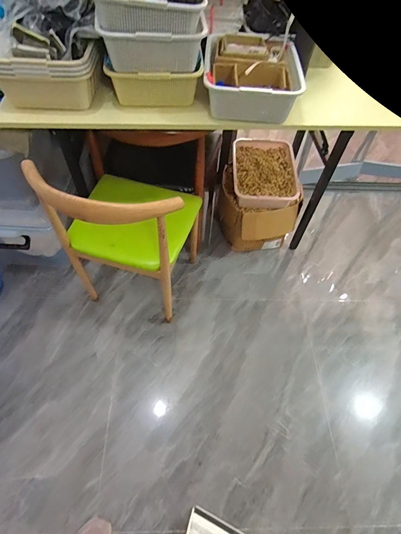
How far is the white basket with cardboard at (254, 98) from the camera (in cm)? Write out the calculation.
Edge pixels: (203, 81), (305, 81)
Real size ~ 30.4 cm
Size in pixels = 305 - 203 = 102 px
Focal length ~ 310 px
Distance from the camera = focal length * real size / size in pixels = 310 * 30.4 / 102 = 92.4 cm
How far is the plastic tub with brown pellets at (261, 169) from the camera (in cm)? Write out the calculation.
Edge pixels: (266, 140), (267, 209)
Real size ~ 31.0 cm
Size in pixels = sqrt((267 - 266)**2 + (209 - 140)**2) = 69 px
Distance from the camera = focal length * real size / size in pixels = 310 * 31.0 / 69 = 139.3 cm
